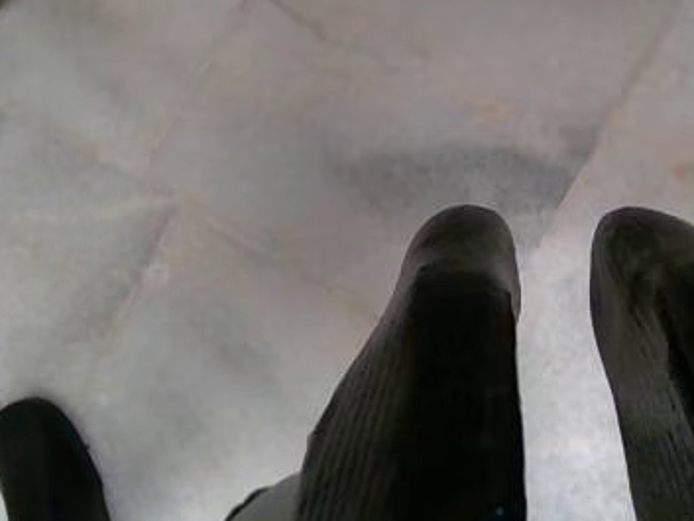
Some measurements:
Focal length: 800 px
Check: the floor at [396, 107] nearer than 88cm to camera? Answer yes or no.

yes

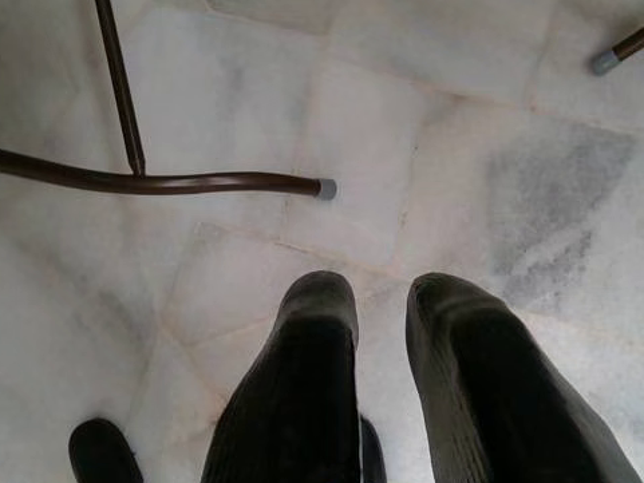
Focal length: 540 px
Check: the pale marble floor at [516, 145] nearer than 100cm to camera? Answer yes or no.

yes

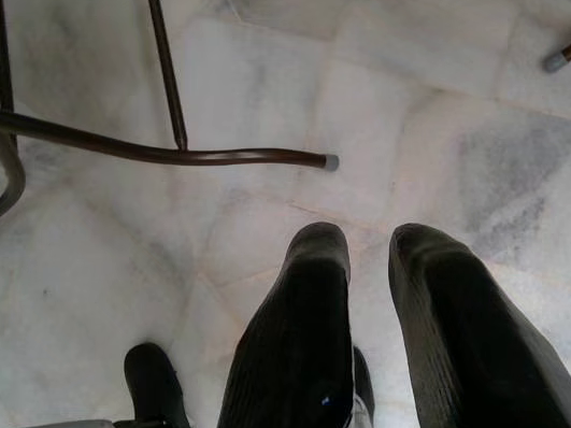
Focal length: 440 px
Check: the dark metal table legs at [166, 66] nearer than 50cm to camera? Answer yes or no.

no

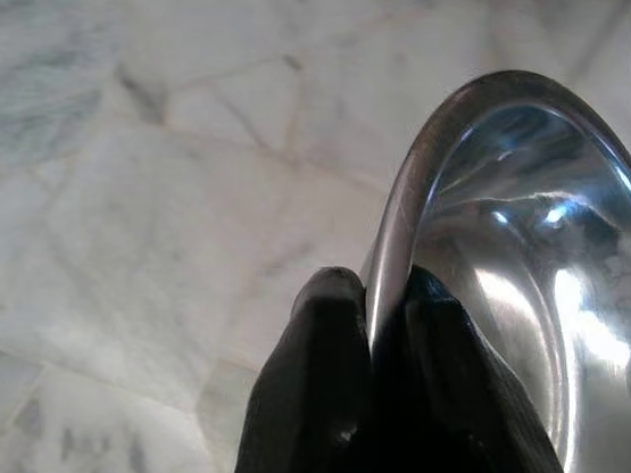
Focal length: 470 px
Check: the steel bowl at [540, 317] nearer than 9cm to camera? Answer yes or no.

no

